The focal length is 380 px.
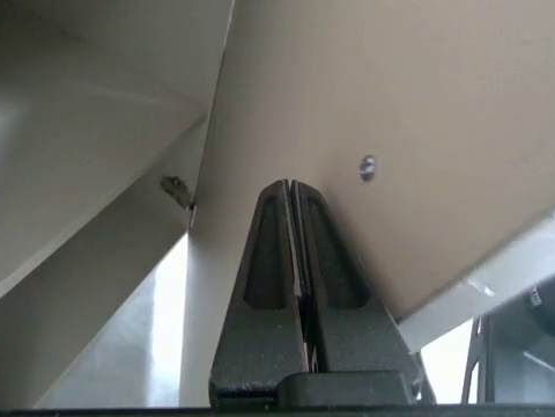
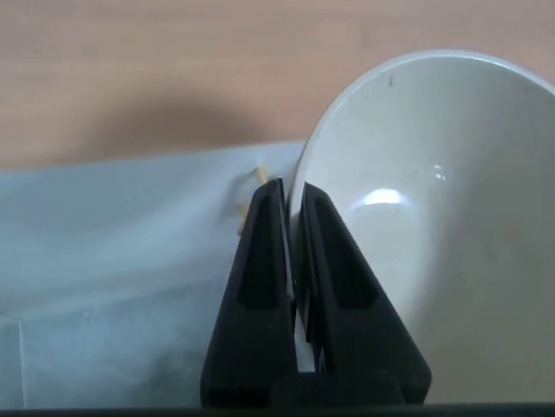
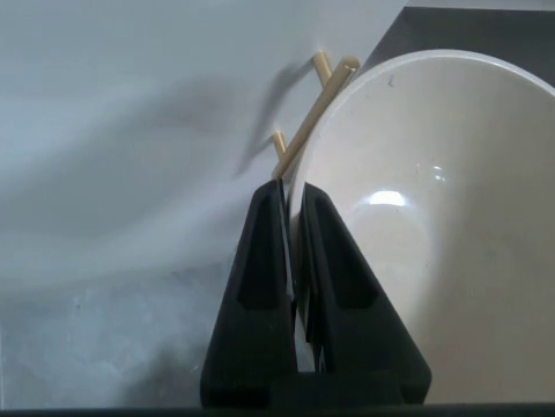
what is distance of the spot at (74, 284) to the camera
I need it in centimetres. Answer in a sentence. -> The depth of the spot at (74, 284) is 59.3 centimeters.
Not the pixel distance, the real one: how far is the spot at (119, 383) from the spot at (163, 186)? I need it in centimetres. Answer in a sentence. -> The estimated distance from the spot at (163, 186) to the spot at (119, 383) is 54.5 centimeters.
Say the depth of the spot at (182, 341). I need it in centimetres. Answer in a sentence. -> In this image, the depth of the spot at (182, 341) is roughly 76.4 centimeters.
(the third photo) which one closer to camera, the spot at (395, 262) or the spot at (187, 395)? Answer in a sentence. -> Between the spot at (395, 262) and the spot at (187, 395), the lens is nearest to the spot at (395, 262).
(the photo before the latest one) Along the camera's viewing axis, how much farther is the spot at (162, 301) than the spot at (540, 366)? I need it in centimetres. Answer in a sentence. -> The front-to-back separation from the spot at (540, 366) back to the spot at (162, 301) is 72.6 centimeters.
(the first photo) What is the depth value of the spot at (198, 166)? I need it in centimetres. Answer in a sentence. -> The range from the camera to the spot at (198, 166) is 55.7 centimeters.
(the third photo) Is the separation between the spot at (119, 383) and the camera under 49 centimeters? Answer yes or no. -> No.
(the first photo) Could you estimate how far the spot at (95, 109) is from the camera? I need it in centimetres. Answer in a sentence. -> The picture puts the spot at (95, 109) at a depth of 43.4 centimeters.
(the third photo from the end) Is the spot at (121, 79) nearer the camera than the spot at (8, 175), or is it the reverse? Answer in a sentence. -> When the spot at (121, 79) and the spot at (8, 175) are compared by distance to the camera, the closer is the spot at (8, 175).
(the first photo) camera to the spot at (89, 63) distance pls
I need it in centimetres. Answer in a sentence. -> The scene depth at the spot at (89, 63) is 47.9 centimeters.
